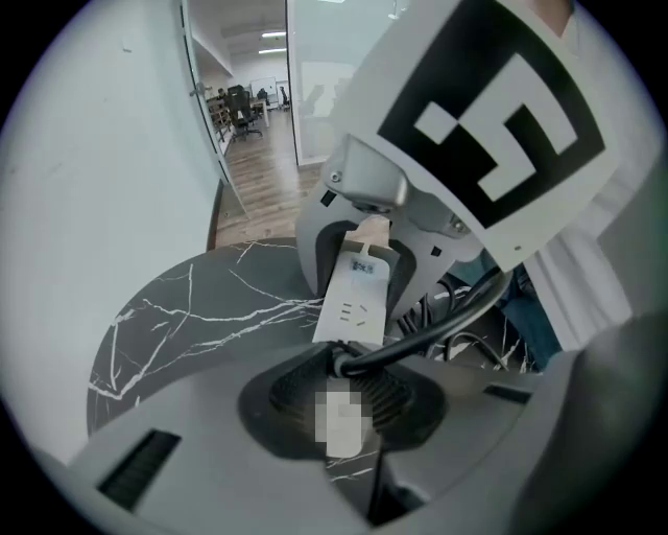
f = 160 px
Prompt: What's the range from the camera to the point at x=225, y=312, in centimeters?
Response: 14.7 centimeters

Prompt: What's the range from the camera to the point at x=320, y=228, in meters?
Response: 0.119 meters

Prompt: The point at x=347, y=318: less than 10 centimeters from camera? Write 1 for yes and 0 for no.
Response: 0

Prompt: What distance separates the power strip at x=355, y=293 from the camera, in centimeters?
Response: 13.7 centimeters

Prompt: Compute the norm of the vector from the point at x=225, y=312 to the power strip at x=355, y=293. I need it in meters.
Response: 0.139 meters

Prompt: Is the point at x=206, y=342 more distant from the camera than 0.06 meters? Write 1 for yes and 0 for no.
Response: 1

